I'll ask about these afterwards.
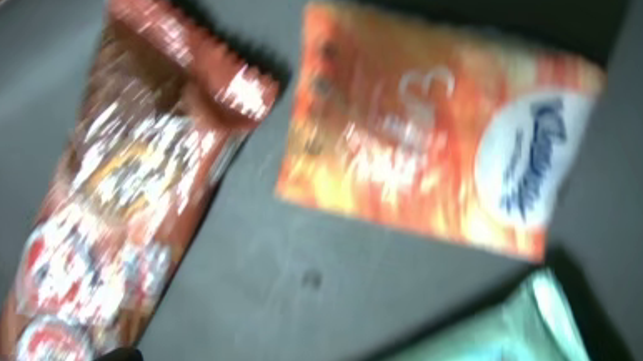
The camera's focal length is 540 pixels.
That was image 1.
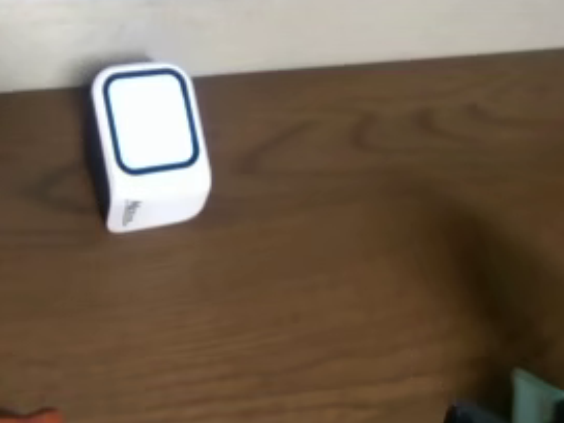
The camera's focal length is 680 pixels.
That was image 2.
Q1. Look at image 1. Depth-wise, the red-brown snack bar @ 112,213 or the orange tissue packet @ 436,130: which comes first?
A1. The orange tissue packet is nearer.

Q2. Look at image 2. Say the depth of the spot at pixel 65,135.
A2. 23.2 inches or so.

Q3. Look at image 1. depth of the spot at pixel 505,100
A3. About 4.8 inches.

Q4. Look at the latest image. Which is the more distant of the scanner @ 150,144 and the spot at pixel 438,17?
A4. The more distant is the spot at pixel 438,17.

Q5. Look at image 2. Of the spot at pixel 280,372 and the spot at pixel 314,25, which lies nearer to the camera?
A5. The spot at pixel 280,372.

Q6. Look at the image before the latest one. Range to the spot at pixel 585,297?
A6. Depth: 6.3 inches.

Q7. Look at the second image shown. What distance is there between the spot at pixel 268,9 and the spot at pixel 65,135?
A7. It comes to 8.7 inches.

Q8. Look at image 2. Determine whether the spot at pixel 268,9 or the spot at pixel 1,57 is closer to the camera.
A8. The spot at pixel 1,57, by the look of it.

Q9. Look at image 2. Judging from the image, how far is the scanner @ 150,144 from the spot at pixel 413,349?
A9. Best guess: 11.8 inches.

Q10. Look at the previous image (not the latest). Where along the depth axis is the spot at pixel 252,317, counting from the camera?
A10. About 7.6 inches.

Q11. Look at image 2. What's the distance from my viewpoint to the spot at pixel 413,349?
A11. 25.0 inches from the camera.

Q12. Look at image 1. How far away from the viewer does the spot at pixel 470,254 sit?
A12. I'd estimate 6.5 inches.

